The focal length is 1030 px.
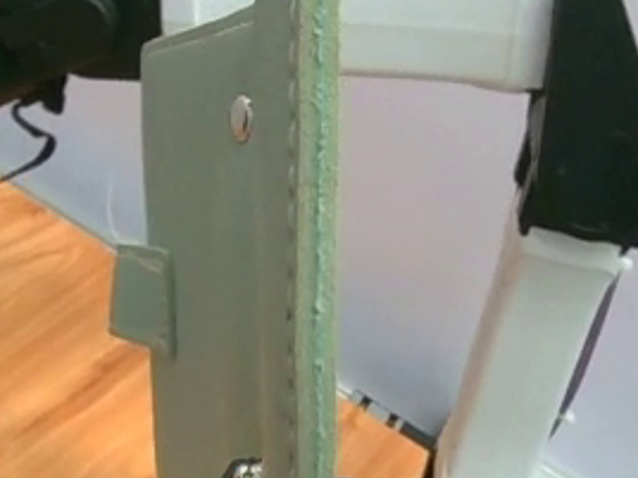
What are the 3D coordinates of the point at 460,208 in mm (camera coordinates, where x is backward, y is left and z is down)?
(-910, -124, -25)

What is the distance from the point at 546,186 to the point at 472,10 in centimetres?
8.7

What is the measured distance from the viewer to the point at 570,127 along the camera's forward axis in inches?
18.66

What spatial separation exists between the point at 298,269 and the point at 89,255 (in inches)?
33.39

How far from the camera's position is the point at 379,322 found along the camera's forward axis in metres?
0.974

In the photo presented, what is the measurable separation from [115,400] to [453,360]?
13.33 inches

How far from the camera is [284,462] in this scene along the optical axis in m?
0.095

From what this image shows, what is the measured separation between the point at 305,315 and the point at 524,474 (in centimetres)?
51.5

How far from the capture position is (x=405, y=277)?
948mm

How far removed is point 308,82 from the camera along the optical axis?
0.093m

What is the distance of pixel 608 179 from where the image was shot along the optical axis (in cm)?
48.1

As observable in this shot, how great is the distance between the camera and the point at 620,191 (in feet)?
1.583

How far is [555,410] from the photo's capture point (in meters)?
0.557

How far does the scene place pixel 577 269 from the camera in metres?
0.513

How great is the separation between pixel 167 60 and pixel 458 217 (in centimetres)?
77.3

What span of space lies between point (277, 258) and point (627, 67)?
0.396 metres

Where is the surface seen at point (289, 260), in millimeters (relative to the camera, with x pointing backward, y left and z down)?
(-95, 3, 2)

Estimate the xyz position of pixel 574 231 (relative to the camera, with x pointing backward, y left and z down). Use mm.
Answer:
(-497, -123, -3)
